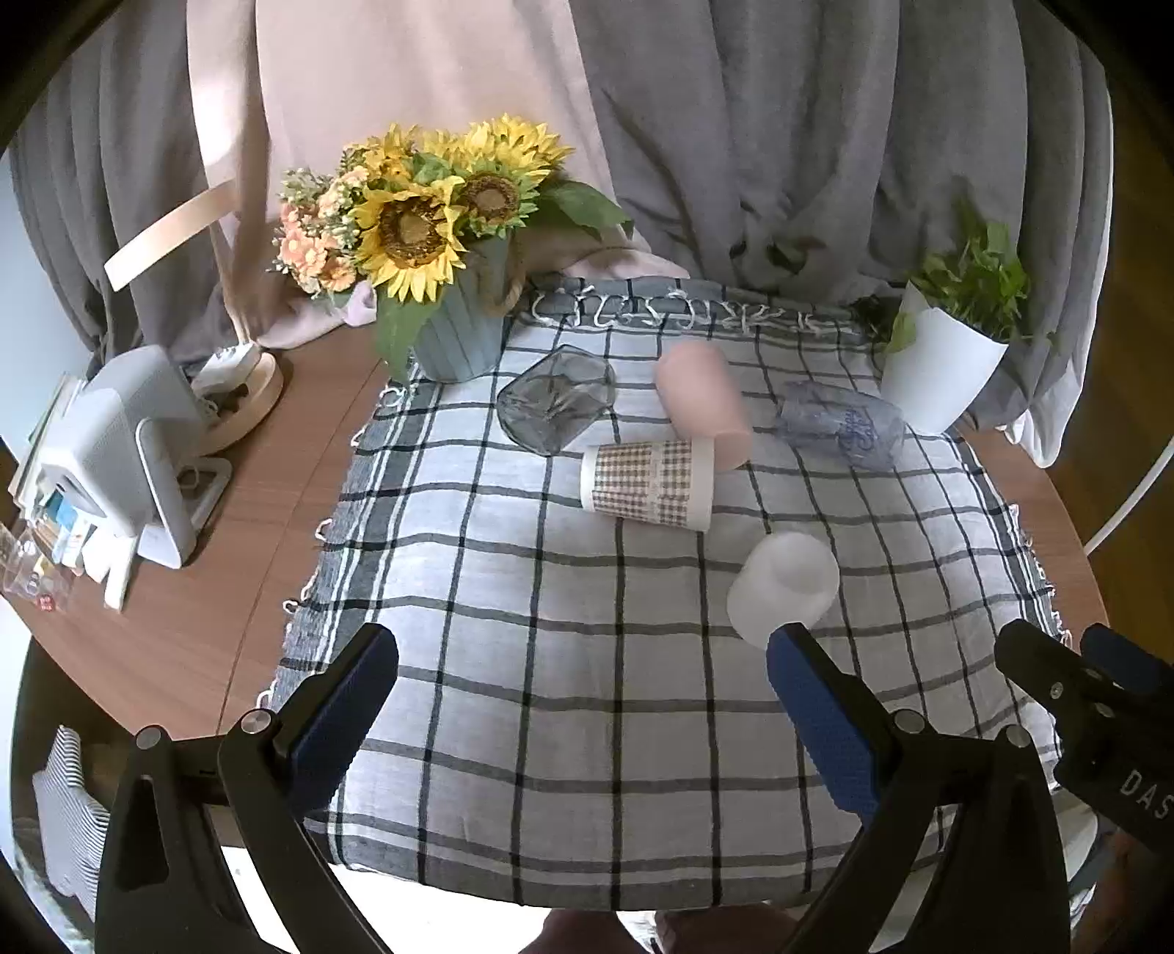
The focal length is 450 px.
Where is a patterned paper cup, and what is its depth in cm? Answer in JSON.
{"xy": [662, 481], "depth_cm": 30.2}
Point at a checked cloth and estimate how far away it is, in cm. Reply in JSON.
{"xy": [577, 737], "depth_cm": 24.9}
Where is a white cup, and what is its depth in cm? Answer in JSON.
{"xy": [789, 581], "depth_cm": 24.4}
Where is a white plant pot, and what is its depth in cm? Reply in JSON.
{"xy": [931, 379], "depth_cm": 37.1}
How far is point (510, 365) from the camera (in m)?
0.481
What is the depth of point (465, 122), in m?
0.359
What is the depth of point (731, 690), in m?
0.264
